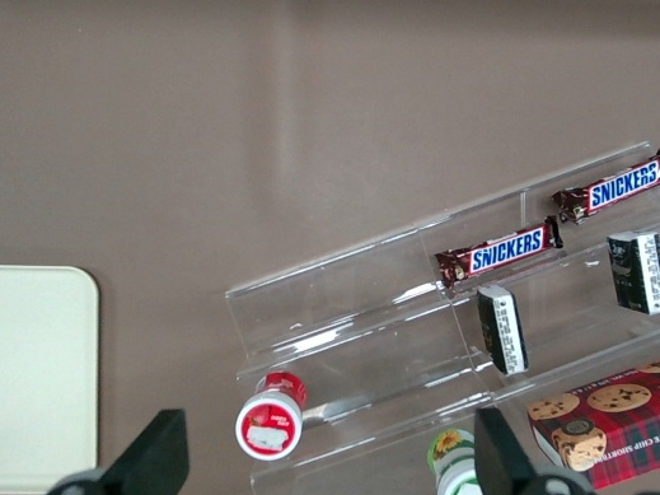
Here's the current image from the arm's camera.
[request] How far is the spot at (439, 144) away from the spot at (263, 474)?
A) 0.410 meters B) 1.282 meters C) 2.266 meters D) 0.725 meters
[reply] A
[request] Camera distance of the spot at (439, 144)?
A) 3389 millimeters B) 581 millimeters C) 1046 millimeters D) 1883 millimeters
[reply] B
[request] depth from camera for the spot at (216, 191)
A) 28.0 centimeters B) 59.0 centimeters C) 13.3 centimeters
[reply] B
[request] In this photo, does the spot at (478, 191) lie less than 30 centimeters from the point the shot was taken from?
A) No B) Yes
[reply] A
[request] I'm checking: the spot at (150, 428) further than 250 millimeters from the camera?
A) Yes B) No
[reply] B
